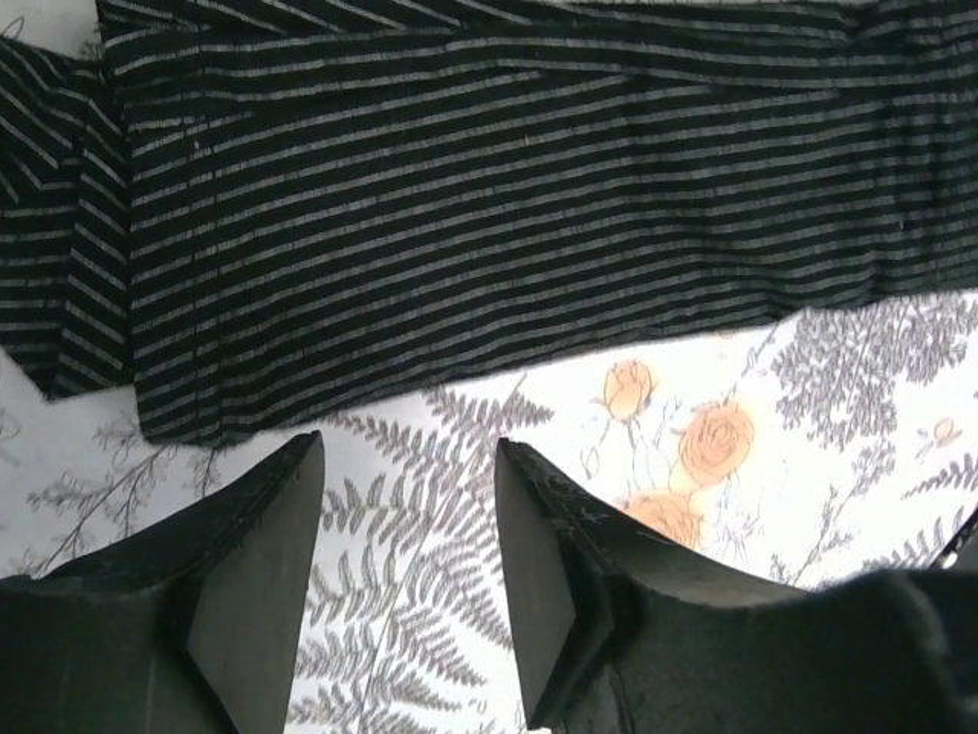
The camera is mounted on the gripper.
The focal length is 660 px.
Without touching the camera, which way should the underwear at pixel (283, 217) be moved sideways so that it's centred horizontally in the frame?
right

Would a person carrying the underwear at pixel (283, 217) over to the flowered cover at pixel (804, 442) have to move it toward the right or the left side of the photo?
right

